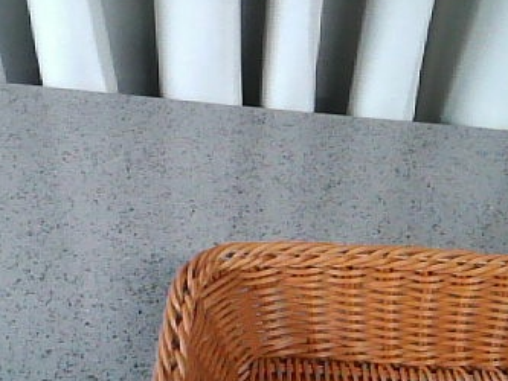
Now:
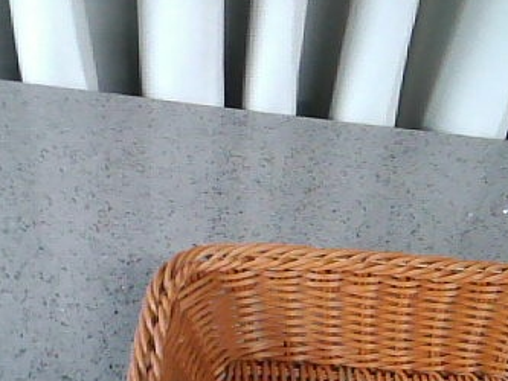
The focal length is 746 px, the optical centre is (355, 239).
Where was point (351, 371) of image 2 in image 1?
[375, 367]
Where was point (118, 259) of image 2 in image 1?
[140, 259]
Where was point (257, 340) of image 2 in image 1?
[280, 337]
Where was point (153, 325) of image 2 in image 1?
[177, 324]
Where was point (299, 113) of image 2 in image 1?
[317, 110]
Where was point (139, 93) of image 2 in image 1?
[158, 94]
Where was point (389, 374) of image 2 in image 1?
[413, 369]
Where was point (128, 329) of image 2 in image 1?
[153, 329]
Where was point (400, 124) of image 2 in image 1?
[419, 118]
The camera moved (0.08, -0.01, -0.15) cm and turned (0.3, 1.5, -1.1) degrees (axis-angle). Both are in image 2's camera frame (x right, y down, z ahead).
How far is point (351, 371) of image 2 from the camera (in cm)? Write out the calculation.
In image 1: (375, 367)
Lens distortion: small
Without the rotation = (375, 367) rotated by (-0.3, -1.5, 1.1) degrees = (353, 371)
Disparity in x = 353 − 351 = 2 px, too small to triangulate
Depth by eye ≈ 41.7 cm
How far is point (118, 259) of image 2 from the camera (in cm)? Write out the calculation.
In image 1: (140, 259)
Lens distortion: small
Without the rotation = (140, 259) rotated by (-0.3, -1.5, 1.1) degrees = (118, 259)
Disparity in x = 118 − 118 = 0 px, too small to triangulate
Depth by eye ≈ 45.8 cm
